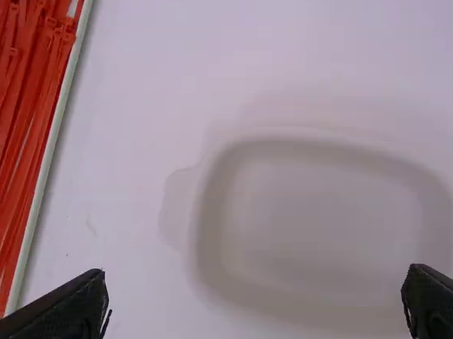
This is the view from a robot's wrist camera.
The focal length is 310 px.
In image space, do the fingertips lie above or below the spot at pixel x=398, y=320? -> Above.
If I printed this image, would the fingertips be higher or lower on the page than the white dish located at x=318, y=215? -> Lower.
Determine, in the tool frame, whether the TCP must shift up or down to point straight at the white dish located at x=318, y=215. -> Down.
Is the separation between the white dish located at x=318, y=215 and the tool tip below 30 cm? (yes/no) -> Yes.
